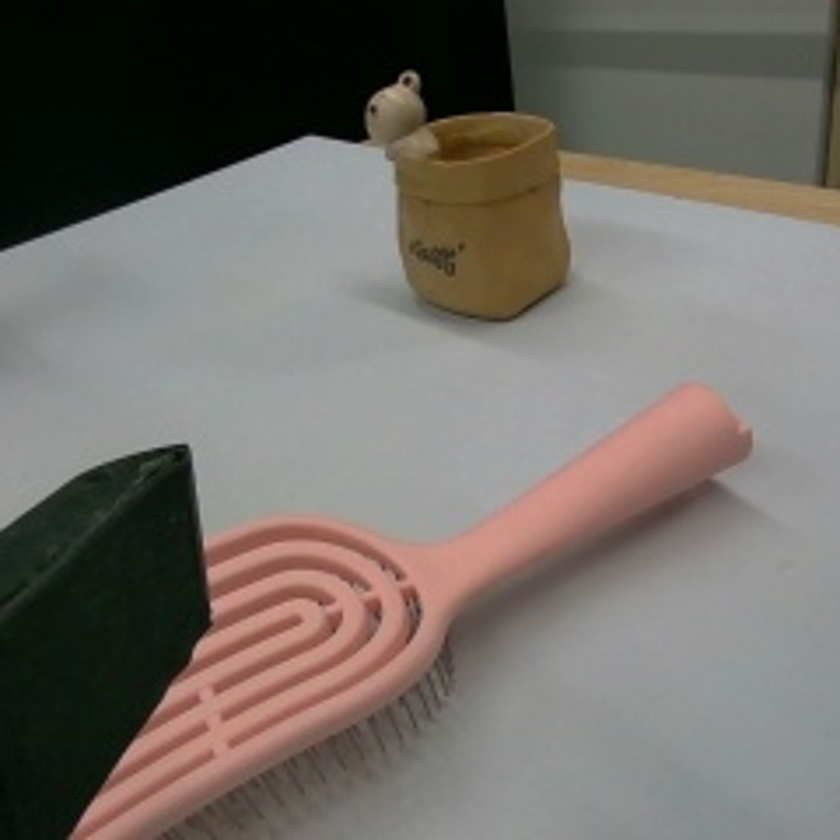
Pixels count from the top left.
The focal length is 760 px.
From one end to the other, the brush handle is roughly 96 millimeters.
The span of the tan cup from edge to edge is 74 millimeters.
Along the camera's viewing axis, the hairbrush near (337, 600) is 187 millimeters out.
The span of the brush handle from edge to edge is 22 millimeters.
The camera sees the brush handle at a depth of 220 millimeters.
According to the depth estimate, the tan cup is 331 millimeters from the camera.
